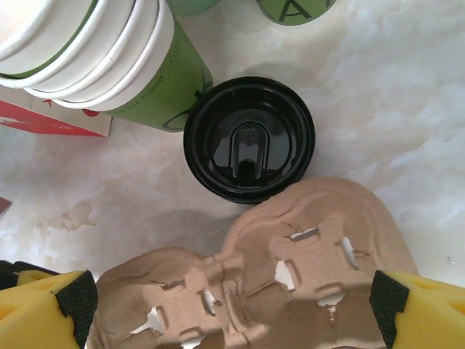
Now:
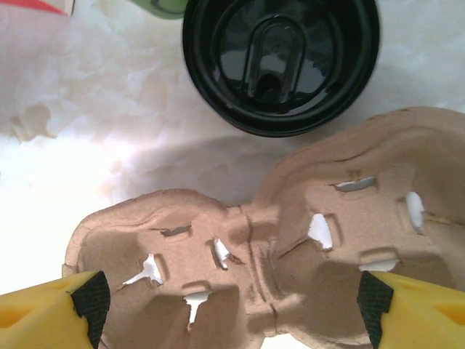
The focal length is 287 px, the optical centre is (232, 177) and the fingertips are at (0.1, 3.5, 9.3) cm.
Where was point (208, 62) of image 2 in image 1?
[203, 157]
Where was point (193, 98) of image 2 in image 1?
[196, 183]
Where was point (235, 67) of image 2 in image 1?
[222, 158]
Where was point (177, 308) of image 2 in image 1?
out of view
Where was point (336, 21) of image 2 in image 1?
[287, 119]
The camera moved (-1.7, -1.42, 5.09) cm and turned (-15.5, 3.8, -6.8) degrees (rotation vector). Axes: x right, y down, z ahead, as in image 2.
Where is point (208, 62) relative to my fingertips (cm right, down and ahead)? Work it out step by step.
Same point in image 1: (203, 157)
Lens distortion: small
Corrected for the turn = (203, 157) rotated by (15.5, -3.8, 6.8) degrees = (189, 70)
Parallax in x = 189 - 208 = -19 px
Pixels from centre = 189 - 232 = -43 px
Depth = (focal length × move right - pixels from centre × move ahead) / parallax = (287 × (-1.7) - (-43) × 5.09) / (-19) = (-487.9 - (-218.87)) / (-19) = -269.03 / (-19) = 14.2 cm
Right of the camera = (x - centre x) × depth / focal length = (208 - 232) × 14.2 / 287 = -1.2 cm
Down from the camera = (y - centre y) × depth / focal length = (62 - 177) × 14.2 / 287 = -5.7 cm
Offset = (right, down, depth) - fingertips = (-1.2, -5.7, 14.2) - (0.1, 3.5, 9.3) = (-1.3, -9.2, 4.9) cm
Would the fingertips close on that exact spot? no
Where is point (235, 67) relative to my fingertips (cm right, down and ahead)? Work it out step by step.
Same point in image 1: (222, 158)
Lens distortion: small
Corrected for the turn = (222, 158) rotated by (15.5, -3.8, 6.8) degrees = (209, 74)
Parallax in x = 209 - 235 = -26 px
Pixels from centre = 209 - 232 = -23 px
Depth = (focal length × move right - pixels from centre × move ahead) / parallax = (287 × (-1.7) - (-23) × 5.09) / (-26) = (-487.9 - (-117.07)) / (-26) = -370.83 / (-26) = 14.3 cm
Right of the camera = (x - centre x) × depth / focal length = (235 - 232) × 14.3 / 287 = 0.1 cm
Down from the camera = (y - centre y) × depth / focal length = (67 - 177) × 14.3 / 287 = -5.5 cm
Offset = (right, down, depth) - fingertips = (0.1, -5.5, 14.3) - (0.1, 3.5, 9.3) = (0.0, -9.0, 5.0) cm
Would the fingertips close on that exact spot? no
